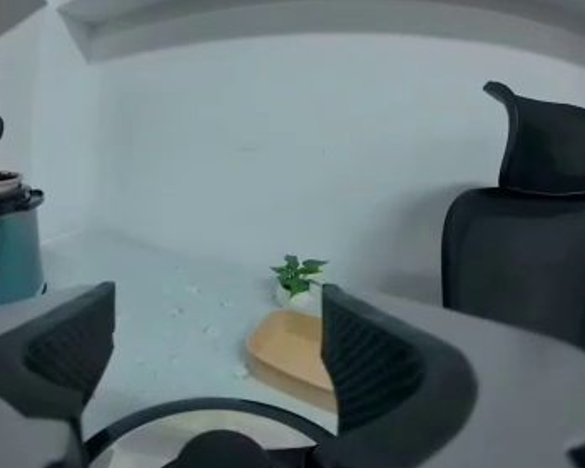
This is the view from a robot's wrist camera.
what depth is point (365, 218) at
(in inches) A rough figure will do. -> 23 in
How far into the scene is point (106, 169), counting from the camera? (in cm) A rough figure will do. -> 61 cm
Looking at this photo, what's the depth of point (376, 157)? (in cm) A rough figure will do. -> 55 cm
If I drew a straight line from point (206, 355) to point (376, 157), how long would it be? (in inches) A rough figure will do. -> 20 in
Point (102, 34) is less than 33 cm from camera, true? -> no
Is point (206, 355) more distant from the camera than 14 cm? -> yes
